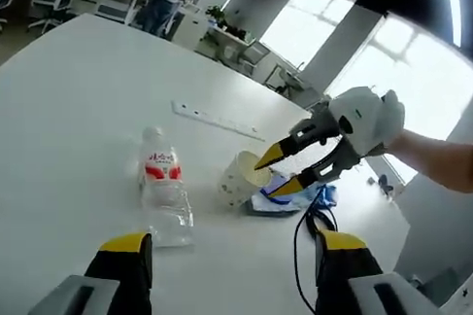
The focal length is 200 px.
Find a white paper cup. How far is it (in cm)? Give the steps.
Pixel: (240, 181)
Edges: (228, 165), (252, 194)
Size in the image = sqrt((252 - 228)^2 + (194 - 165)^2) = 38 px
Actual size ≈ 5.4 cm
Depth = focal length * actual size / size in the image = 200 * 5.4 / 38 = 28.4 cm
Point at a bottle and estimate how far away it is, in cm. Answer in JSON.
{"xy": [166, 207], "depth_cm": 21.0}
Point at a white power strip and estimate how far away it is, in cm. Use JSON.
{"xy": [182, 108], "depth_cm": 46.9}
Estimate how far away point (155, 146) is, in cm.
26.1
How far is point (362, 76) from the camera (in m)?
2.325
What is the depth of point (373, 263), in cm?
6.5
